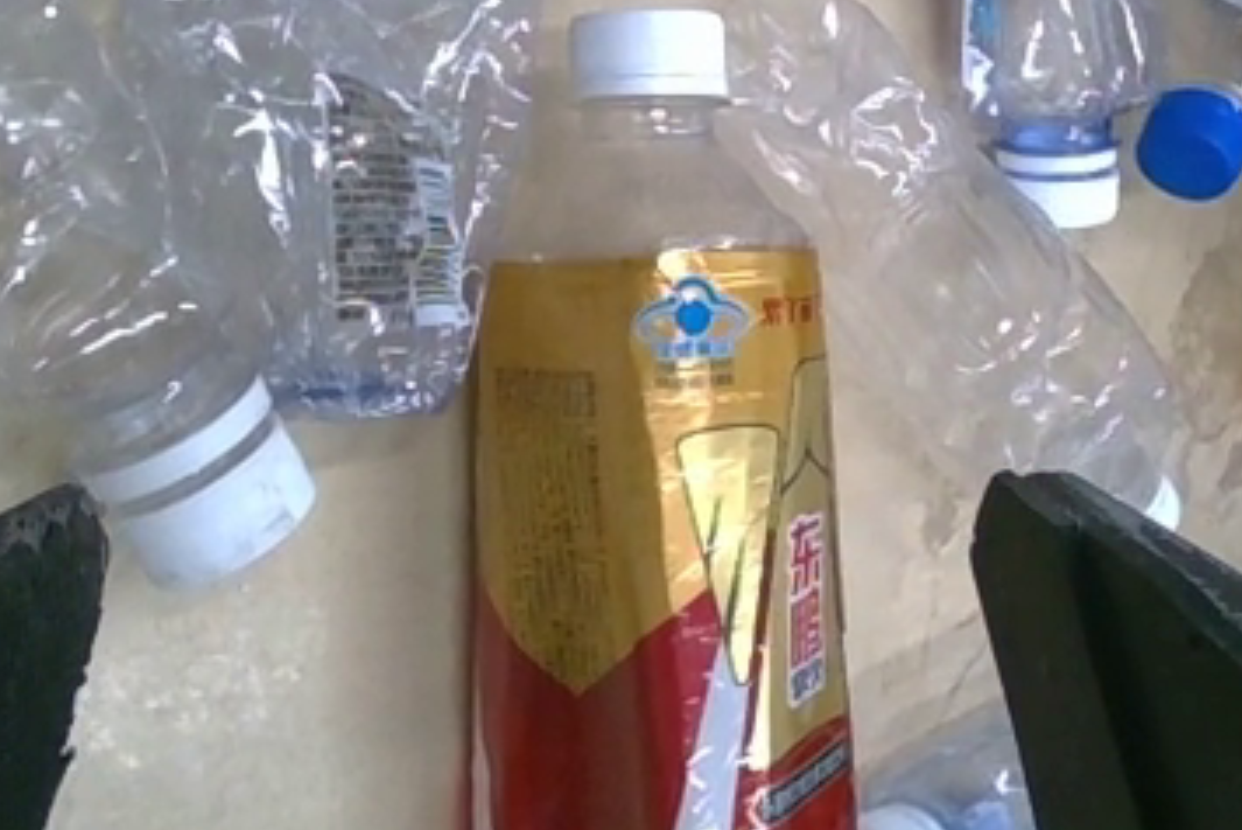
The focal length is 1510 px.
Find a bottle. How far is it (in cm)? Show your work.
Location: (659, 779)
Edges: (477, 520), (834, 520)
Apparent size = 834 − 477 = 357 px
Physical size ≈ 6.7 cm
Distance from the camera = focal length × physical size ÷ apparent size = 1510 × 6.7 ÷ 357 = 28.3 cm
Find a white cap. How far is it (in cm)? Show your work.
Location: (648, 54)
Edges: (572, 54), (722, 54)
Apparent size = 722 − 572 = 150 px
Physical size ≈ 2.8 cm
Distance from the camera = focal length × physical size ÷ apparent size = 1510 × 2.8 ÷ 150 = 28.2 cm
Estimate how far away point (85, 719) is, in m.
0.25
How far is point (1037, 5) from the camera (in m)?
0.38
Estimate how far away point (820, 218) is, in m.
0.33
